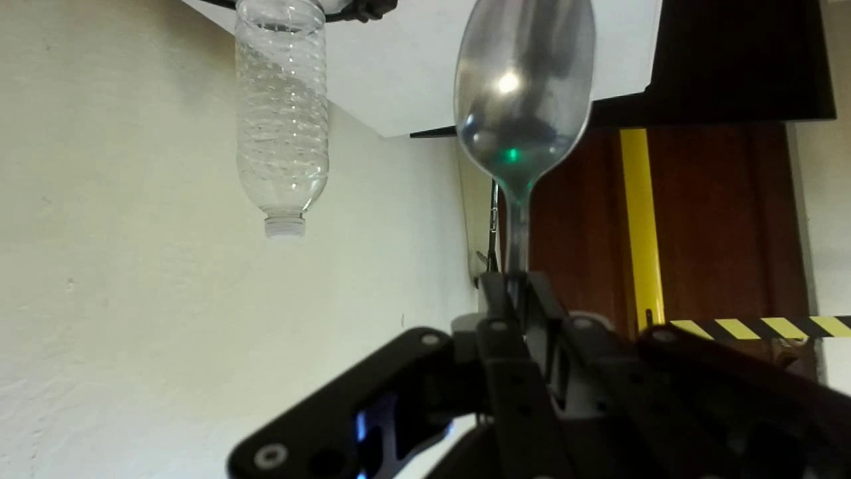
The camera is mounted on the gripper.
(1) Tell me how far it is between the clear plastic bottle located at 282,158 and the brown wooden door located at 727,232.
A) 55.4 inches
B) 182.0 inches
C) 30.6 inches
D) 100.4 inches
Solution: A
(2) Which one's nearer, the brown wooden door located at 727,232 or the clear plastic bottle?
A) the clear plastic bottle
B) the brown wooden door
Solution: A
